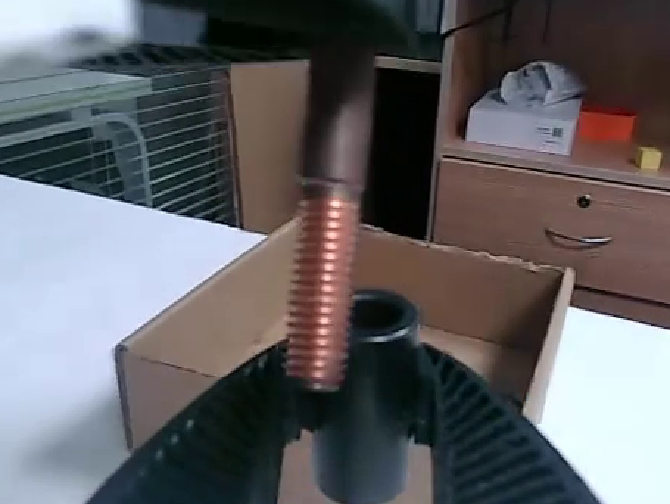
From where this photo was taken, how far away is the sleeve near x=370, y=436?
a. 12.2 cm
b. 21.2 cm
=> a
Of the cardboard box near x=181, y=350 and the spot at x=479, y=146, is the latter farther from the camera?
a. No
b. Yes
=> b
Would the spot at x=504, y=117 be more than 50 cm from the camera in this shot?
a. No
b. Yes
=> b
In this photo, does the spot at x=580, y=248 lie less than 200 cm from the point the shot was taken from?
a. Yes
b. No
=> a
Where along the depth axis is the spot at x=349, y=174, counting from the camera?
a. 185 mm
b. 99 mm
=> b
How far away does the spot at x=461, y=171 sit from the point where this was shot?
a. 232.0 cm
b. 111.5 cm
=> b
